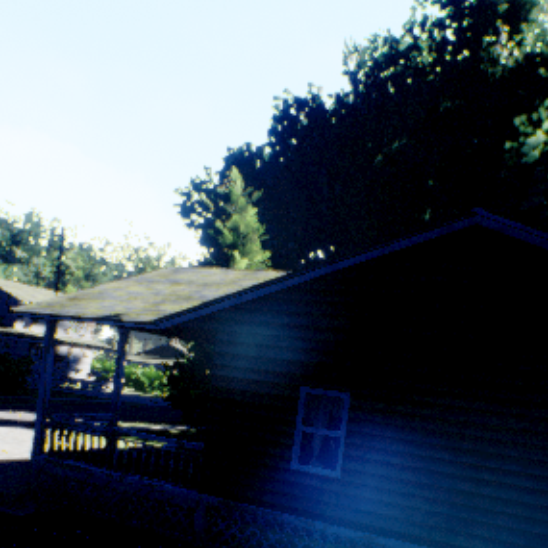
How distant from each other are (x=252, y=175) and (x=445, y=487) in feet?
160

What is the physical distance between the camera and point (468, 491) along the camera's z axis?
31.8 ft

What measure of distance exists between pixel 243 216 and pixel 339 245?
2240 cm

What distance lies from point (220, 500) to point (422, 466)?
13.8 ft

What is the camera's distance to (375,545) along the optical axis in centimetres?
1033

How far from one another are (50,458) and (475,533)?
9970 mm

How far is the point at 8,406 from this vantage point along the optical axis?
36.2 metres

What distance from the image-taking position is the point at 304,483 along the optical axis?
11.1 m

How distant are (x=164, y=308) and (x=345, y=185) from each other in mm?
35480

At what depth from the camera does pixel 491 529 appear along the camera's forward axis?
30.8 feet

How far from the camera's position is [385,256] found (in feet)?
37.2

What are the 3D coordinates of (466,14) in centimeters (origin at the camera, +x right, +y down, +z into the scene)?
(1570, -2029, 5476)

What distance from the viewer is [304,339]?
11.8m

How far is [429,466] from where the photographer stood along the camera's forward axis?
1011cm

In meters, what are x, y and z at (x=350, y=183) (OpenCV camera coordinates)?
(5.79, -6.31, 47.80)

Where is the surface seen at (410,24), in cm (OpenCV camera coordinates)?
(1201, -2093, 5876)

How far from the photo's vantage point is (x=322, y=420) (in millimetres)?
16979
